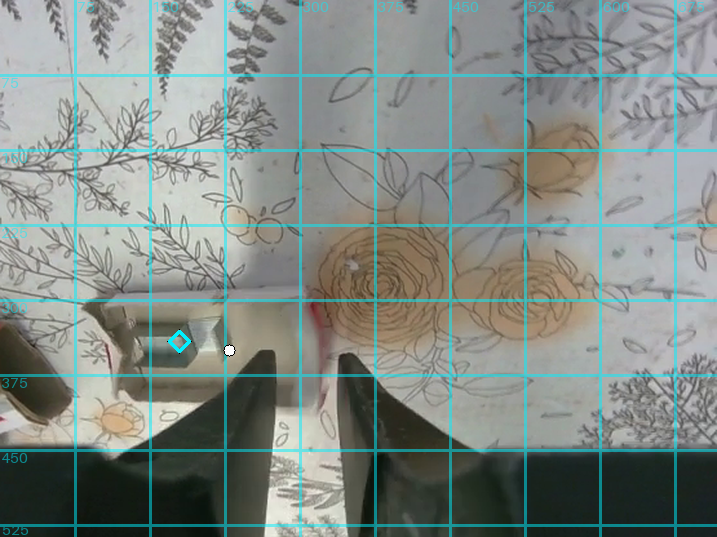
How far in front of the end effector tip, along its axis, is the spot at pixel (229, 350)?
0.014 m more.
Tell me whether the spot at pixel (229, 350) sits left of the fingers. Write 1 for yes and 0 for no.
1
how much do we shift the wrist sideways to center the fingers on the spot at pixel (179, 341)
Should be 0.042 m to the left.
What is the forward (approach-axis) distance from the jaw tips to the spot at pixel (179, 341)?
About 0.015 m along the axis.
